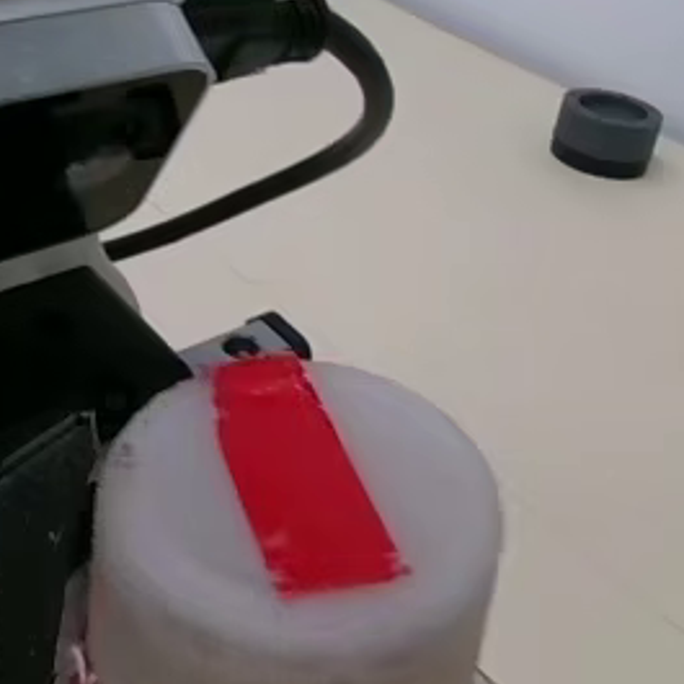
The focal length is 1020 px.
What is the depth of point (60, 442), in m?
0.09
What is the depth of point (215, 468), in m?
0.10
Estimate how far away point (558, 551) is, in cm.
35.6
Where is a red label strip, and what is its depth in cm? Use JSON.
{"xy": [318, 527], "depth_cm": 9.6}
